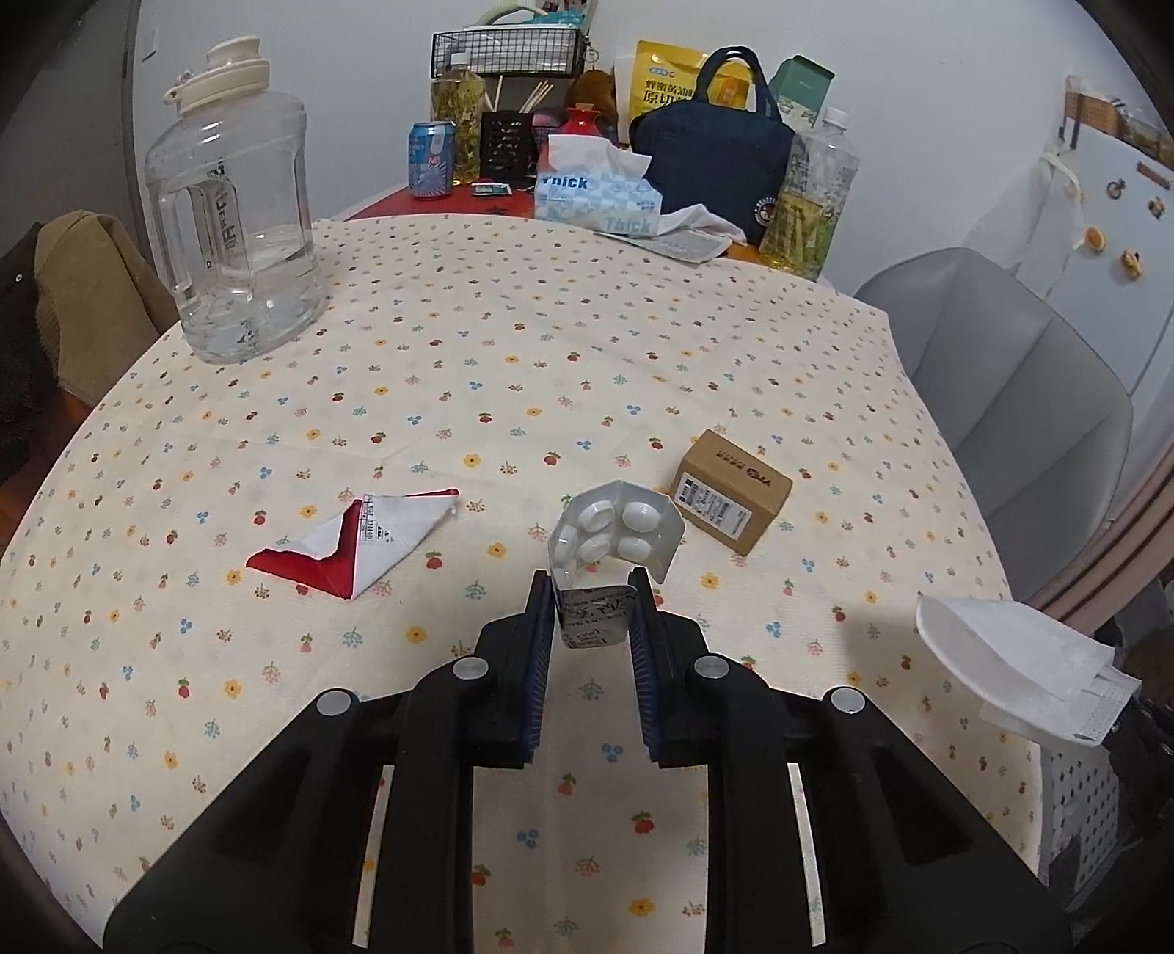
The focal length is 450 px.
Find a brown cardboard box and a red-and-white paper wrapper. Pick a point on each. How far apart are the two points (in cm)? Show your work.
Brown cardboard box: at (723, 488), depth: about 17.7 cm
Red-and-white paper wrapper: at (348, 551), depth: about 15.8 cm
Offset in the image plane: about 15.0 cm
Depth offset = 17.7 - 15.8 = 1.9 cm
Straight-line distance = sqrt(offset in the image plane^2 + depth offset^2) = sqrt(15.0^2 + 1.9^2) = 15.1 cm
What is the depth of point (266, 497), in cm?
17.4
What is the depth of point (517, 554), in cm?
17.8
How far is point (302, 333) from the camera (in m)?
0.264
